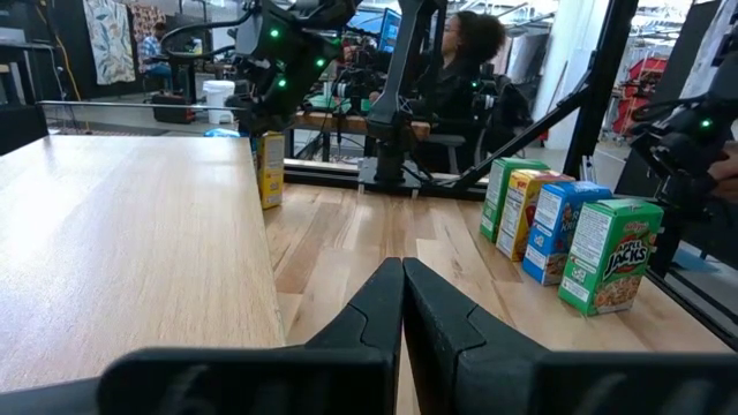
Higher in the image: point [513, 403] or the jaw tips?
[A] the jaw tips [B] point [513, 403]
[A] the jaw tips
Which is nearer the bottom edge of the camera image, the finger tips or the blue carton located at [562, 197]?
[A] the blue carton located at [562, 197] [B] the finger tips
[B] the finger tips
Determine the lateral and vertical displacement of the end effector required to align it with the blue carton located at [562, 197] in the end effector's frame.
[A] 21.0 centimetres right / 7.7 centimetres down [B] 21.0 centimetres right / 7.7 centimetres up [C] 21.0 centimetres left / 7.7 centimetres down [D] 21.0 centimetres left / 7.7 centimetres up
[A] 21.0 centimetres right / 7.7 centimetres down
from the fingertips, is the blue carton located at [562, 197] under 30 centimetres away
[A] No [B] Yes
[A] No
